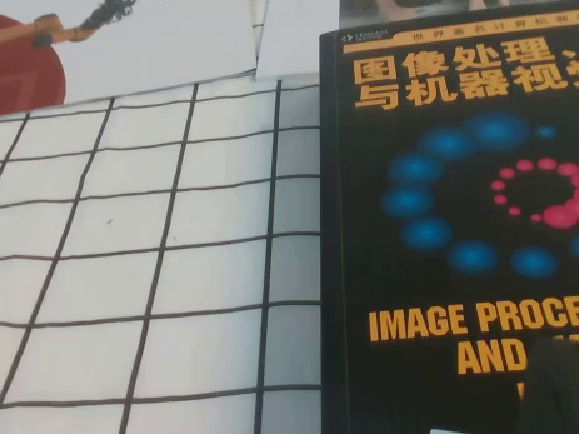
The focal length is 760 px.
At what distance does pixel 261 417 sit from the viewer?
26.1 centimetres

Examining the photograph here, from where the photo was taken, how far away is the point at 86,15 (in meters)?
0.53

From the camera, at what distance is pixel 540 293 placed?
0.783ft

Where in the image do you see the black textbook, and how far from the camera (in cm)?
[487, 238], 26.0 cm

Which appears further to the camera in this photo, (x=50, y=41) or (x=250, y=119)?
(x=50, y=41)

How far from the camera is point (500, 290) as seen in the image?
0.24 m

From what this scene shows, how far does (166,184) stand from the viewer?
372mm

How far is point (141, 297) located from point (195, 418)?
0.225 ft

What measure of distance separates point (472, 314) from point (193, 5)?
1.148ft

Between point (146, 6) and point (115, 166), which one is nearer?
point (115, 166)

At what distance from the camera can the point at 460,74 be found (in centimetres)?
34.2

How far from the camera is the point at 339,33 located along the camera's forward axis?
391 millimetres

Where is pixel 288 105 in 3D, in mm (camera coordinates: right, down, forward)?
(-1, -60, 409)

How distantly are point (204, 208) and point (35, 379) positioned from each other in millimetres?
107

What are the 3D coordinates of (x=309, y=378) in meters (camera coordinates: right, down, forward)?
(0.007, 0.058, 0.270)

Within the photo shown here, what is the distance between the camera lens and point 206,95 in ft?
1.41

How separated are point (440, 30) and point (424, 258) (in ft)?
0.53

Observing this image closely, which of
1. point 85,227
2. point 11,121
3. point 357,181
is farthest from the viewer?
point 11,121
